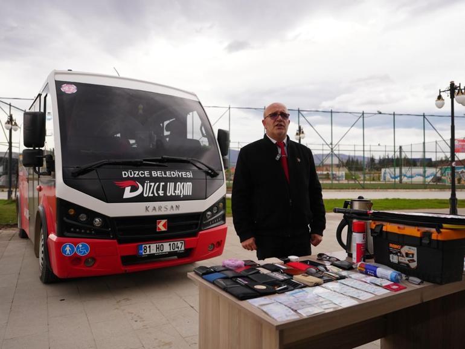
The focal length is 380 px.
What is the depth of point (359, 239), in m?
2.533
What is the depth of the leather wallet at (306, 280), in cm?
208.4
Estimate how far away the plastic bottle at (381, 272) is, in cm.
219.3
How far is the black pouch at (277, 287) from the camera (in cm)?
197.9
